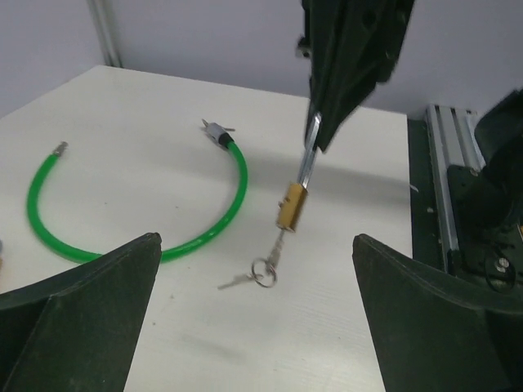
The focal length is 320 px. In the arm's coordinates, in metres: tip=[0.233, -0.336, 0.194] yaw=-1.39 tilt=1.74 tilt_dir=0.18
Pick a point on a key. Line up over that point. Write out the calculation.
Key: pixel (243, 278)
Where the gripper would land: (251, 383)
Offset right in the image ≈ -0.011 m
Offset up in the image ≈ 0.103 m
Image right, in the arm's axes = (cos(yaw), sin(yaw)) = (cos(-1.39), sin(-1.39)) = (0.180, -0.984)
Image up, in the arm's axes = (-sin(yaw), cos(yaw)) = (0.984, 0.180)
Move = offset right × image right + offset up × image up = -0.011 × (0.180, -0.984) + 0.103 × (0.984, 0.180) = (0.099, 0.029) m
Target = tip + move = (0.233, -0.336) + (0.099, 0.029) = (0.332, -0.307) m
Length of the move = √(0.099² + 0.029²) = 0.103 m
Lined up already (within 0.02 m)? 0.103 ≥ 0.02, so no
